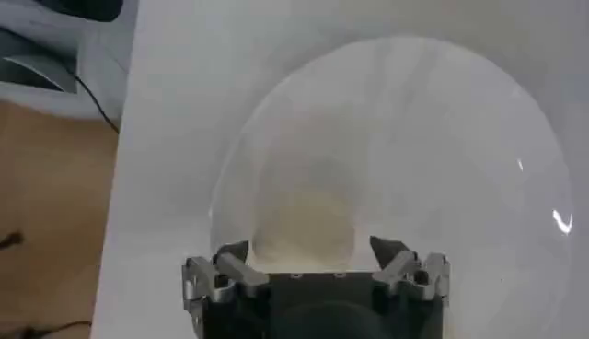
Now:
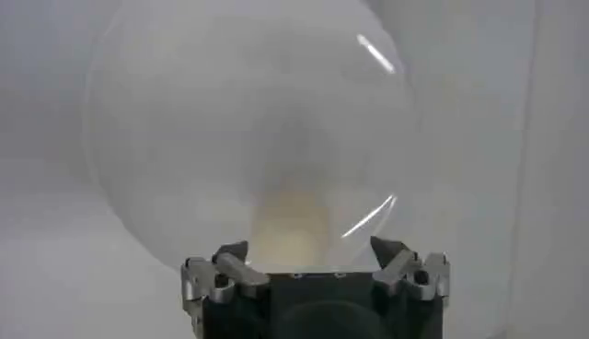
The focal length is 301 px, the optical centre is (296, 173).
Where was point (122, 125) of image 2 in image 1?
[245, 224]
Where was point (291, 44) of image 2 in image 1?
[436, 138]
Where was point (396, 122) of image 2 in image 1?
[546, 234]
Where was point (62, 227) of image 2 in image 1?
[167, 325]
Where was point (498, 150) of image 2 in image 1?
out of view
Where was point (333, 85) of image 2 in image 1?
[477, 186]
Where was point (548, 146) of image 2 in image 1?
out of view
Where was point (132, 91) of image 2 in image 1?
[260, 187]
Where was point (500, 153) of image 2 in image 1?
out of view
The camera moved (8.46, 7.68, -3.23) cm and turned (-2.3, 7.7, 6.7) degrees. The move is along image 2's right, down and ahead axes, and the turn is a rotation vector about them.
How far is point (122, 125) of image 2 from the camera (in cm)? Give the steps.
Same point in image 1: (245, 224)
Lens distortion: small
Corrected for the turn = (245, 224) rotated by (2.3, -7.7, -6.7) degrees = (209, 221)
Shift in y = 221 − 125 = 96 px
Pixels from centre = 221 − 173 = 48 px
Depth = (focal length × move down − pixels from centre × move ahead) / shift = (301 × 7.68 − 48 × (-3.23)) / 96 = (2311.68 − (-155.04)) / 96 = 2466.72 / 96 = 25.7 cm
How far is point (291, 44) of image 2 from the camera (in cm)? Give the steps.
Same point in image 1: (436, 138)
Lens distortion: small
Corrected for the turn = (436, 138) rotated by (2.3, -7.7, -6.7) degrees = (385, 115)
Shift in x = 385 − 291 = 94 px
Pixels from centre = 385 − 296 = 89 px
Depth = (focal length × move right − pixels from centre × move ahead) / shift = (301 × 8.46 − 89 × (-3.23)) / 94 = (2546.46 − (-287.47)) / 94 = 2833.93 / 94 = 30.1 cm
